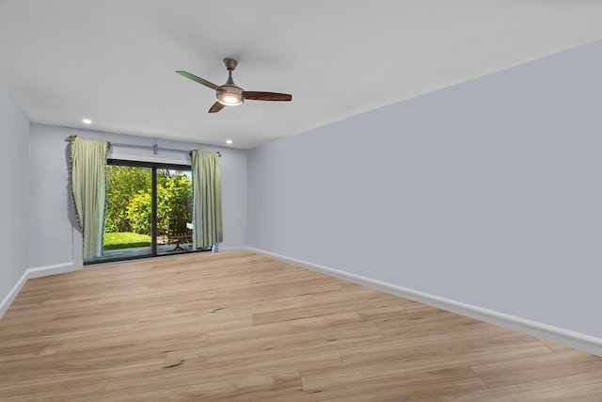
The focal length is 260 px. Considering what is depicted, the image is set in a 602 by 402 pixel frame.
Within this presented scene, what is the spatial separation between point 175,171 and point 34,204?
1944 mm

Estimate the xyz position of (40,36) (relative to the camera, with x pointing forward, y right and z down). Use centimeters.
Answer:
(178, -176, -112)

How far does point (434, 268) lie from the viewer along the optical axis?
2.68 metres

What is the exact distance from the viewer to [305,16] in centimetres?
163

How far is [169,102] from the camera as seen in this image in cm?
297

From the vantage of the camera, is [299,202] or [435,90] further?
[299,202]

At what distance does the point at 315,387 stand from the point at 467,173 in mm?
2211

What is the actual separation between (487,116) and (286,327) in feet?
8.23

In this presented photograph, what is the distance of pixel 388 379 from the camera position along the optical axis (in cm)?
144

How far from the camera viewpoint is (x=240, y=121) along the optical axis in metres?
3.72

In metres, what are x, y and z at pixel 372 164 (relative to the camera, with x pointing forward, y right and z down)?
(3.29, 0.90, -0.46)

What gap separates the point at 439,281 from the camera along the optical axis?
8.64 ft

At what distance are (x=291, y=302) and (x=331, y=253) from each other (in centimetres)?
135

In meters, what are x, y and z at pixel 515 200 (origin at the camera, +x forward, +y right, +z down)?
(2.18, 1.78, -0.01)

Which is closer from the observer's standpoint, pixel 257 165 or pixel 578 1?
pixel 578 1

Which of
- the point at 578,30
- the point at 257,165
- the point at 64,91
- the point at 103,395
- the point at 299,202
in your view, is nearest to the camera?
the point at 103,395

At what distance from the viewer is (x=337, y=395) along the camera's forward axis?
1.32m

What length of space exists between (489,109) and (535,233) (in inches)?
43.8

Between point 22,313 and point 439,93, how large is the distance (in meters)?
4.47

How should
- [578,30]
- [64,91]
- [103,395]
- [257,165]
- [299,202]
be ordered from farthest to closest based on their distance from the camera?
[257,165] > [299,202] > [64,91] > [578,30] > [103,395]

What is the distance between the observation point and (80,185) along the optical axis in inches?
151

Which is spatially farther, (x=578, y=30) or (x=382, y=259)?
(x=382, y=259)

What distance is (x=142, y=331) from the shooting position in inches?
78.6
